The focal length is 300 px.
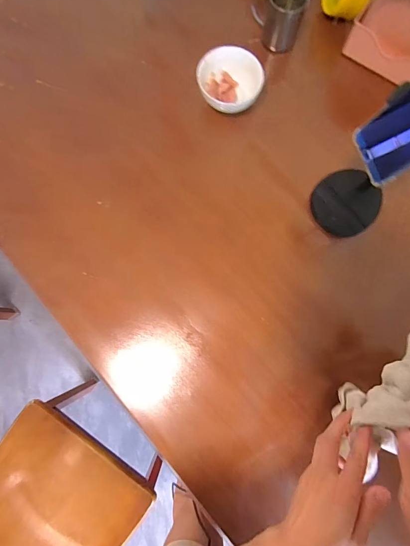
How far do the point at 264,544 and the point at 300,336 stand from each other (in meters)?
0.274

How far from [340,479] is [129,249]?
0.430 metres

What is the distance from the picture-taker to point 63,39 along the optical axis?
1.976 ft

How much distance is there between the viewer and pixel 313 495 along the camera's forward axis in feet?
1.063

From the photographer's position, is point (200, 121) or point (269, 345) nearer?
point (269, 345)

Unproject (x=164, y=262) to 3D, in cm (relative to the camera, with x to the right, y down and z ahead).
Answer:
(-6.9, -1.9, 52.0)

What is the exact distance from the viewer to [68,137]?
1.866 feet

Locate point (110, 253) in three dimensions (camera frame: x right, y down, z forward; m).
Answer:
(-0.160, -0.034, 0.521)

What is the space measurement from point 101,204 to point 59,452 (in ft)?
2.127

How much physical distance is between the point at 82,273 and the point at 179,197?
20.9 centimetres

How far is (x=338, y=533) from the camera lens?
29.8cm

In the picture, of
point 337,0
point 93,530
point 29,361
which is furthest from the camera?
point 29,361

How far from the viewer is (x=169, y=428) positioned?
0.467 m

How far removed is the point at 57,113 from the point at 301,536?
738 millimetres

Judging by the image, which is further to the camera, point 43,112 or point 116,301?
point 43,112

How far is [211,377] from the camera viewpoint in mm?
487

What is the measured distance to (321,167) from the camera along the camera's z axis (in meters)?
0.527

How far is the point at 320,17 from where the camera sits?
1.942 ft

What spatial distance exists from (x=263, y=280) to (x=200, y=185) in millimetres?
198

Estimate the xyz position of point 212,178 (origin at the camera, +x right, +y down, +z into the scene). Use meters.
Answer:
(0.014, -0.166, 0.528)

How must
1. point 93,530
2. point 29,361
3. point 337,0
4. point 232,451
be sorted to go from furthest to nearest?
point 29,361
point 93,530
point 337,0
point 232,451

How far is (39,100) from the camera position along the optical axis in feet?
1.888

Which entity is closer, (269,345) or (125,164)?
(269,345)
